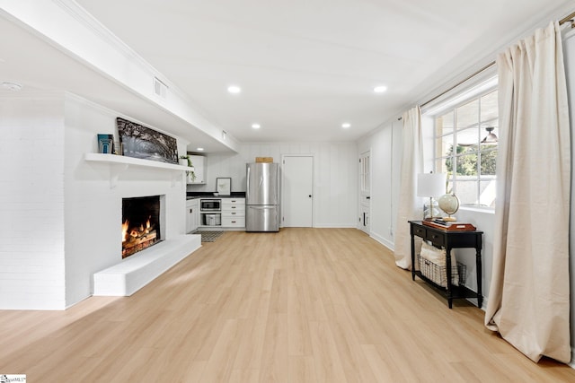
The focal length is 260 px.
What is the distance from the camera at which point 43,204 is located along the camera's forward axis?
236 centimetres

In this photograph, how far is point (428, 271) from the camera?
281cm

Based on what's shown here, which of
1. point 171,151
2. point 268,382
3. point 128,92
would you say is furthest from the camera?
point 171,151

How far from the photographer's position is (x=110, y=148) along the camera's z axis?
9.07 ft

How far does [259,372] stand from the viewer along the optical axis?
1586 mm

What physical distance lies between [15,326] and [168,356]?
148 centimetres

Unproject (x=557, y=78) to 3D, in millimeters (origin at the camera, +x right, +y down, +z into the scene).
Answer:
(1777, -745, 1685)

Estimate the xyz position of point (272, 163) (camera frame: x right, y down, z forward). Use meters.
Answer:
(-0.36, -0.68, 6.24)

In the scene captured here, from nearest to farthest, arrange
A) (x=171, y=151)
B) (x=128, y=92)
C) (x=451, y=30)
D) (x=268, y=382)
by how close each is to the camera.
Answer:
1. (x=268, y=382)
2. (x=451, y=30)
3. (x=128, y=92)
4. (x=171, y=151)

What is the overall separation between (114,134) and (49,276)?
5.28 ft

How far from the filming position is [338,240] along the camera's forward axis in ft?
17.6

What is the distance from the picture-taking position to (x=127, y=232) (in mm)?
3426

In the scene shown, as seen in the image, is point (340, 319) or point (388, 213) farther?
point (388, 213)

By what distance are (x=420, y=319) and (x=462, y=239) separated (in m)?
0.84

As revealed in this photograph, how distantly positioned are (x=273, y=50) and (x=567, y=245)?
2529 millimetres

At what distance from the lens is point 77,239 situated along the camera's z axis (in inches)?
98.4

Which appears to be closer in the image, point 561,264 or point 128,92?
point 561,264

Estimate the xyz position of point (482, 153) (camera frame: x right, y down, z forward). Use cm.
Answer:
(196, -38, 257)

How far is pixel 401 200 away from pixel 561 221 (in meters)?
2.01

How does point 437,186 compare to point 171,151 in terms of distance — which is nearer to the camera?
point 437,186

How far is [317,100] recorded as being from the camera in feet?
11.7

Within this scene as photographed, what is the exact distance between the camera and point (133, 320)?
2.21 meters

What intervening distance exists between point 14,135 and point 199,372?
2694 mm
